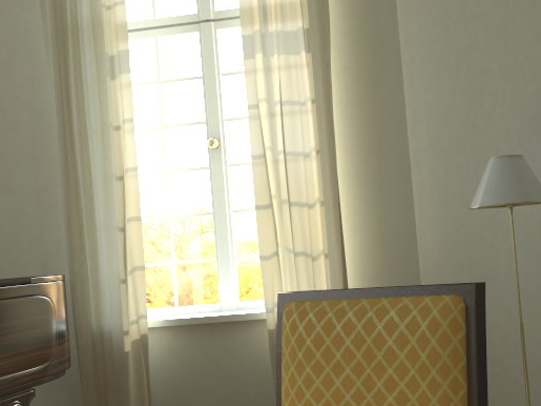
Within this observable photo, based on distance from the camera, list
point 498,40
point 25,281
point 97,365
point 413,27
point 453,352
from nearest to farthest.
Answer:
point 453,352
point 25,281
point 498,40
point 413,27
point 97,365

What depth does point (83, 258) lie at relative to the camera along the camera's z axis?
5.66m

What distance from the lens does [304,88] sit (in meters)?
5.31

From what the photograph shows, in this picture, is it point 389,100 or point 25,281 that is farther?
point 389,100

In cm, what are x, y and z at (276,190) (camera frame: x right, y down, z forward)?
(4, -7, 543)

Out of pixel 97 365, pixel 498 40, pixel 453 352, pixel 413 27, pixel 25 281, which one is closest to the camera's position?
pixel 453 352

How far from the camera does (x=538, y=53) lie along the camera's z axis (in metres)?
4.43

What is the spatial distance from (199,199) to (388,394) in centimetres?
382

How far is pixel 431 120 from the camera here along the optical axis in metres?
5.15

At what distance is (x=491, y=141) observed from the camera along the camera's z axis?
4.74 meters

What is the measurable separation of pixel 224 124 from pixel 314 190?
952 mm

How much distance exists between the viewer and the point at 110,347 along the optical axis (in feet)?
18.4

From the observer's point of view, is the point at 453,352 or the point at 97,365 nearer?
the point at 453,352

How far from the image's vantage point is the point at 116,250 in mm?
5532

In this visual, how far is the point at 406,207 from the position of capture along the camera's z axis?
5330mm

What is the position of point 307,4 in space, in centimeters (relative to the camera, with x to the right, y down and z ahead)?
(21, -113, 533)

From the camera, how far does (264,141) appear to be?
5.47 metres

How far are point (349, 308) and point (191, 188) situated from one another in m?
3.68

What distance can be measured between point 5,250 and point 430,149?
2.71 m

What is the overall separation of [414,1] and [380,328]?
3301mm

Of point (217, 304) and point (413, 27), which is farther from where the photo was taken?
point (217, 304)

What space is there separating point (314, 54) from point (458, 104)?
2.97 feet

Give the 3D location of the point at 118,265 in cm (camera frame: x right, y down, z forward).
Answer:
(-87, 36, 551)
